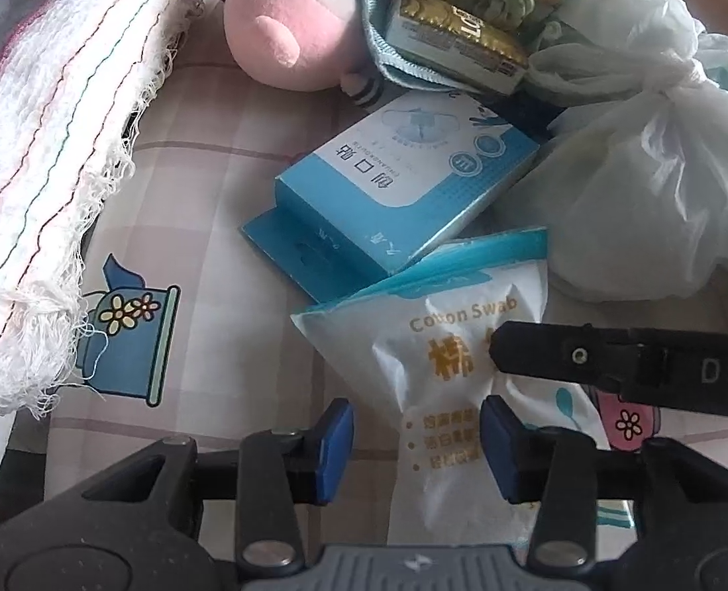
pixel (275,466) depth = 8.5 cm
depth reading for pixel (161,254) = 20.5 cm
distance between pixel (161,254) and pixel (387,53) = 13.5 cm
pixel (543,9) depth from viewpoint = 24.6 cm
